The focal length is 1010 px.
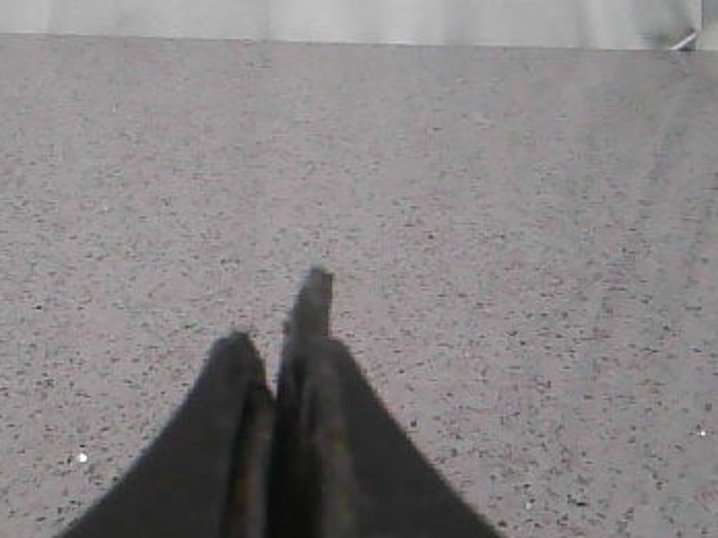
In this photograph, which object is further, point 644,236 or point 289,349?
point 644,236

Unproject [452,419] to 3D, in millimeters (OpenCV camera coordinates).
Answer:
(35, 57, 394)

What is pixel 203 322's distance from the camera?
0.442 m

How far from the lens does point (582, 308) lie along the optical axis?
468mm

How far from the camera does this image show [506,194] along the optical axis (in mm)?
572

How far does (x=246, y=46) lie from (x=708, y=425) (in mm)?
509

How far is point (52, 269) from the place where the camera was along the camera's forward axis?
0.476m

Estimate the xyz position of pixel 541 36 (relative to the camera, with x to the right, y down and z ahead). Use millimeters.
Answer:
(148, -189, 820)

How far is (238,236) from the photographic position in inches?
20.22

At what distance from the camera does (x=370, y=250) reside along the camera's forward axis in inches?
19.97

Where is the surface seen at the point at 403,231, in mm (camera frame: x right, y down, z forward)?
(23, -19, 526)

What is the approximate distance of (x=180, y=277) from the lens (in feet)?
1.556

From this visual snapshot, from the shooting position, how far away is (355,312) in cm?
45.4

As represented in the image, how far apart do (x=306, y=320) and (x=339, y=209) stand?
0.426m

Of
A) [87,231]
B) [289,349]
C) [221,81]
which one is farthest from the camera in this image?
[221,81]

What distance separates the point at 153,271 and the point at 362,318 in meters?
0.105

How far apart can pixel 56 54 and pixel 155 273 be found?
0.351m

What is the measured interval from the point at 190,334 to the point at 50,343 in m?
0.059

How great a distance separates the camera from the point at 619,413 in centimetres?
40.3

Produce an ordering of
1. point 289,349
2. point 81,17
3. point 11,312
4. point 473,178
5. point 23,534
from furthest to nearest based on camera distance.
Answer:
1. point 81,17
2. point 473,178
3. point 11,312
4. point 23,534
5. point 289,349

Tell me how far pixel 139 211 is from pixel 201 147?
3.61 inches

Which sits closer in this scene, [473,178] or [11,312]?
[11,312]
